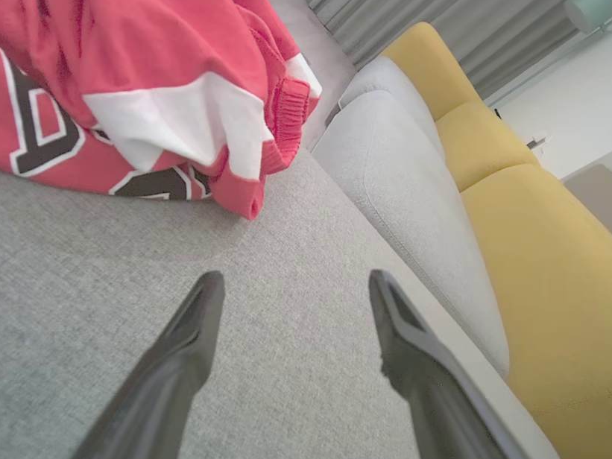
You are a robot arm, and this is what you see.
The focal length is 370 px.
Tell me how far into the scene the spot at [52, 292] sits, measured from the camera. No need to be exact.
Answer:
Somewhere near 13 centimeters.
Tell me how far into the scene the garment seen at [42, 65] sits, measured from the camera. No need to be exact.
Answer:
The camera is 14 centimeters from the garment seen at [42, 65].
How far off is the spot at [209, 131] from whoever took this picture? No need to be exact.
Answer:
Roughly 16 centimeters from the viewpoint.
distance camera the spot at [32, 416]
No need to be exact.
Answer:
Close to 11 centimeters.
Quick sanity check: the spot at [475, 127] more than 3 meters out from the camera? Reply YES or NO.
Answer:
NO
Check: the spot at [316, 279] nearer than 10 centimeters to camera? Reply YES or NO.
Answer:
NO
